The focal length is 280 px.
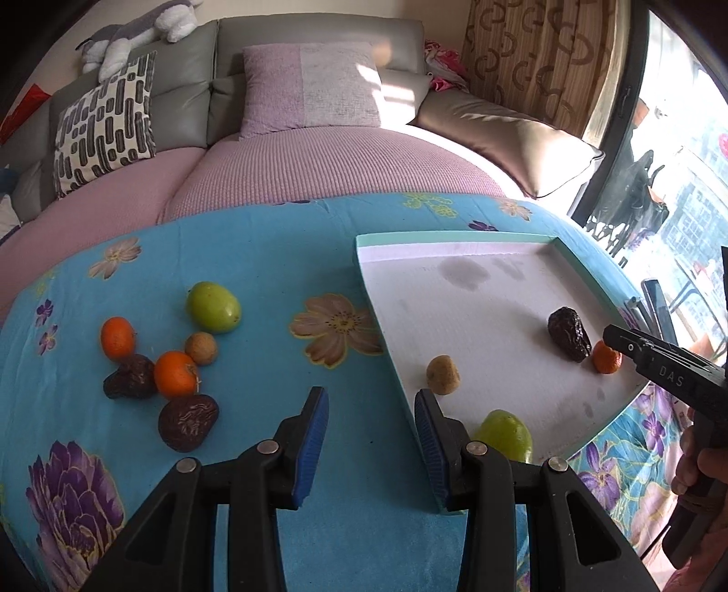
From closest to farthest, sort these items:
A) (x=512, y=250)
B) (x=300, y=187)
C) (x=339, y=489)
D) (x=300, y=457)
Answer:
(x=300, y=457) < (x=339, y=489) < (x=512, y=250) < (x=300, y=187)

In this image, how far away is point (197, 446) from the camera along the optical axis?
0.139 meters

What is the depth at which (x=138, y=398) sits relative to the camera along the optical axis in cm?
15.6

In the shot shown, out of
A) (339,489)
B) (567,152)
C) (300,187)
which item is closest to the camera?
(339,489)

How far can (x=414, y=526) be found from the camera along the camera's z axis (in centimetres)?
13.4

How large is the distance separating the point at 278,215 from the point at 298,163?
0.595 ft

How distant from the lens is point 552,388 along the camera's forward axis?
20.1 cm

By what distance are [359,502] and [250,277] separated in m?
0.212

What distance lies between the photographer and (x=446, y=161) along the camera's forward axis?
498 millimetres

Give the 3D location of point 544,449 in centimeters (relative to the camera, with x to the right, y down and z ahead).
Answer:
(13.5, 9.9, 16.8)

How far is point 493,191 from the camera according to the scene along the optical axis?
1.603ft

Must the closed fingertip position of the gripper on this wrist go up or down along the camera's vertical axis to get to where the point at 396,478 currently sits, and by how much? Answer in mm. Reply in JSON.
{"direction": "down", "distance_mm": 62}

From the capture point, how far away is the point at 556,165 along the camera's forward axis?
18.81 inches

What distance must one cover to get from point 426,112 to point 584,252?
0.744 m

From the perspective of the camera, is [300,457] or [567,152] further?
[567,152]

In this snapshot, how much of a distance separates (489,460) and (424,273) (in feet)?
0.713

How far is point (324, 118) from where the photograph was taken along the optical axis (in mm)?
567

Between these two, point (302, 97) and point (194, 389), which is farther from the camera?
point (302, 97)

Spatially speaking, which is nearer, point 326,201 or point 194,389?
point 194,389

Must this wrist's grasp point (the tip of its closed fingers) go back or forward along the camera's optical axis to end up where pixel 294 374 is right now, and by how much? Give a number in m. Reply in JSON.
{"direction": "forward", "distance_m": 0.062}

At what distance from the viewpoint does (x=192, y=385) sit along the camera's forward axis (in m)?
0.159

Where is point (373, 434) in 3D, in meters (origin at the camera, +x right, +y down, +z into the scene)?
(0.003, 0.073, 0.170)

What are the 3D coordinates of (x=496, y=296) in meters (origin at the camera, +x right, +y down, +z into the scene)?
(0.129, -0.025, 0.262)

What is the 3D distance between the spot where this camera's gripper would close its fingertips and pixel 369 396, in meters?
0.060

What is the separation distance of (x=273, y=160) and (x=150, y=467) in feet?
1.624

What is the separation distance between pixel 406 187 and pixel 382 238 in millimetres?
226

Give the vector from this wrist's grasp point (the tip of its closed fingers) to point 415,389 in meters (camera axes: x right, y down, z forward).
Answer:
(0.033, 0.013, 0.062)
